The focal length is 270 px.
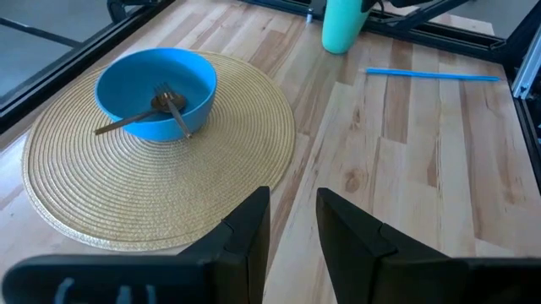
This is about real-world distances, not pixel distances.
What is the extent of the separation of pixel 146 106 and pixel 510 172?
573mm

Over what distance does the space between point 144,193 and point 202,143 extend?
0.104 metres

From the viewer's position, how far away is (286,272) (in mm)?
304

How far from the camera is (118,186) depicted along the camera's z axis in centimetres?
34.8

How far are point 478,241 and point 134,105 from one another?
0.508m

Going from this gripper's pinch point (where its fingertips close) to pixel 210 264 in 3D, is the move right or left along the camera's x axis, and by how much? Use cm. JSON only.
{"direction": "left", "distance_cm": 1.8}

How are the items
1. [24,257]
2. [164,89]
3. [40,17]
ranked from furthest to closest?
[40,17], [164,89], [24,257]

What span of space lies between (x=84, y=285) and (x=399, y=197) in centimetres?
39.7

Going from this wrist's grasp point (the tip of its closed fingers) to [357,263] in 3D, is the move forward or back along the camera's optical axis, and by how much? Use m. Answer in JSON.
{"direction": "back", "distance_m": 0.040}

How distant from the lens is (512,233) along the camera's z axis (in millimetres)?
357

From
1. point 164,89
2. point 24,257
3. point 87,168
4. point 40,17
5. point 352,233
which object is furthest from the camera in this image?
point 40,17

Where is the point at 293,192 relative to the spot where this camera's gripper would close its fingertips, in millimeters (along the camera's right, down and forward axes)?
(18, 32, 256)

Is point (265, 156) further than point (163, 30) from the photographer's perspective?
No

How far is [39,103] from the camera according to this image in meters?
0.427

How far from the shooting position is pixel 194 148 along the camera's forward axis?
1.293ft

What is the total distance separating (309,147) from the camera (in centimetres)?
41.4

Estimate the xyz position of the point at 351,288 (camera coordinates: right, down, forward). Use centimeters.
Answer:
(2.1, 3.7, 7.4)

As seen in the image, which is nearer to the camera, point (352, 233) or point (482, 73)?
point (352, 233)

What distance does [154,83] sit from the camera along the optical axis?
1.395 ft

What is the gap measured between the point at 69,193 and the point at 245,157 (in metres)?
0.225

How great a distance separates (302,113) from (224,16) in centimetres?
35.0

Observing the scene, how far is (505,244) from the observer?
13.61 inches

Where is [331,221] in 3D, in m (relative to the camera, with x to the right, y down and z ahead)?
(0.019, 0.021, 0.087)

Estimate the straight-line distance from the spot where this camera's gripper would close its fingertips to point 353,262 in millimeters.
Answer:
40

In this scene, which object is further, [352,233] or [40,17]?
[40,17]

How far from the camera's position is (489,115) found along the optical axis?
0.501 meters

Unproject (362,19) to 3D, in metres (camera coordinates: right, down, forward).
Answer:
(0.165, -0.249, 0.501)
